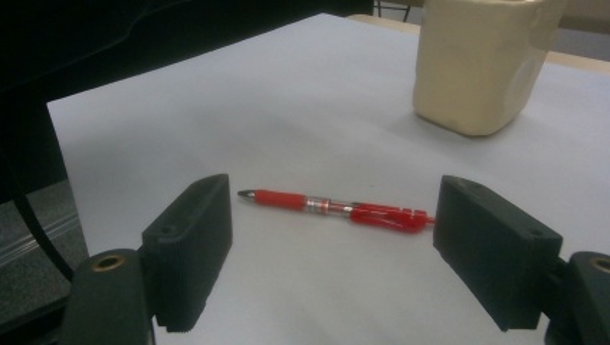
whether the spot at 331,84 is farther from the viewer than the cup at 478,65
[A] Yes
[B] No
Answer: [A] Yes
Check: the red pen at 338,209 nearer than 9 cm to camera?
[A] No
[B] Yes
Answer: [A] No
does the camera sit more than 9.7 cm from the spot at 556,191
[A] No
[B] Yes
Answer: [B] Yes
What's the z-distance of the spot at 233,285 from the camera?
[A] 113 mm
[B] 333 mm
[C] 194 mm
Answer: [C] 194 mm
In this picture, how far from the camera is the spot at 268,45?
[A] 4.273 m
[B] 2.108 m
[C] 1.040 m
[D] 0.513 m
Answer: [D] 0.513 m
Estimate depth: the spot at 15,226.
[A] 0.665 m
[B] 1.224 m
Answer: [B] 1.224 m
